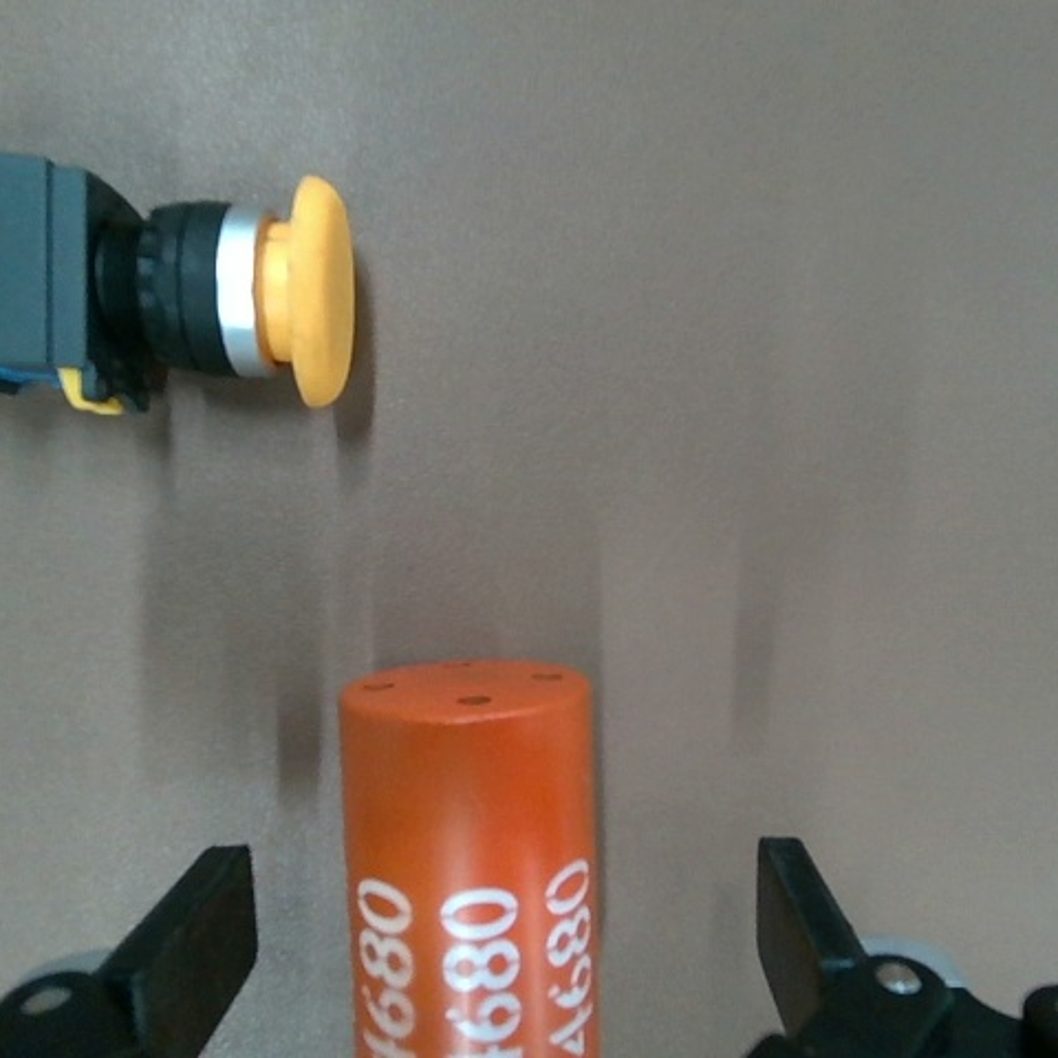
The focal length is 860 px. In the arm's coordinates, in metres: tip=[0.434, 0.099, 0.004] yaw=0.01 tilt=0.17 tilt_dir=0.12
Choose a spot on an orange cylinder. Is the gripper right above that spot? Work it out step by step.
Orange cylinder: at (472, 862)
Going straight down, the gripper lands at: (511, 861)
Error right in the image ~ -0.009 m
Error up in the image ~ 0.011 m
Image right, in the arm's axes = (cos(yaw), sin(yaw)) = (cos(0.01), sin(0.01)) = (1.000, 0.010)
Image up, in the arm's axes = (-sin(yaw), cos(yaw)) = (-0.010, 1.000)
Move = error right * image right + error up * image up = -0.009 * (1.000, 0.010) + 0.011 * (-0.010, 1.000) = (-0.009, 0.011) m
Goal = tip + move = (0.434, 0.099) + (-0.009, 0.011) = (0.425, 0.110) m
Length of the move = sqrt((-0.009)**2 + 0.011**2) = 0.014 m
Lined up (within 0.02 m)? 0.014 < 0.02, so yes
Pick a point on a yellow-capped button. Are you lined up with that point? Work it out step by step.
Yellow-capped button: at (120, 274)
Going straight down, the gripper lands at: (511, 861)
Error right in the image ~ -0.063 m
Error up in the image ~ 0.109 m
Image right, in the arm's axes = (cos(yaw), sin(yaw)) = (cos(0.01), sin(0.01)) = (1.000, 0.010)
Image up, in the arm's axes = (-sin(yaw), cos(yaw)) = (-0.010, 1.000)
Move = error right * image right + error up * image up = -0.063 * (1.000, 0.010) + 0.109 * (-0.010, 1.000) = (-0.064, 0.108) m
Goal = tip + move = (0.434, 0.099) + (-0.064, 0.108) = (0.370, 0.207) m
Length of the move = sqrt((-0.064)**2 + 0.108**2) = 0.126 m
Lined up (within 0.02 m)? 0.126 >= 0.02, so no
